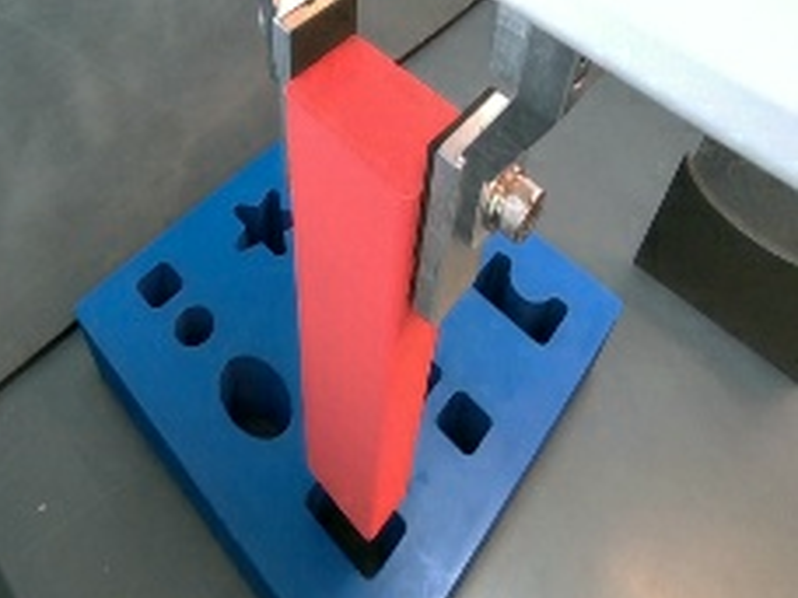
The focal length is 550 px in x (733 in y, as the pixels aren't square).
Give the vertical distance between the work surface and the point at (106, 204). It's 4 cm up.
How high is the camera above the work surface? The camera is at 29 cm.
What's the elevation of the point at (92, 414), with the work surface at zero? It's 0 cm up.
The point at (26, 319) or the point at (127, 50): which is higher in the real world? The point at (127, 50) is higher.
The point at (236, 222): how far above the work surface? Its height is 5 cm.
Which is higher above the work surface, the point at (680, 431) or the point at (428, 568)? The point at (428, 568) is higher.
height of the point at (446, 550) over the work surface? It's 5 cm up.
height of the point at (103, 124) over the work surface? Its height is 6 cm.
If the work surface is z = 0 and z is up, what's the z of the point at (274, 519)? It's 5 cm up.
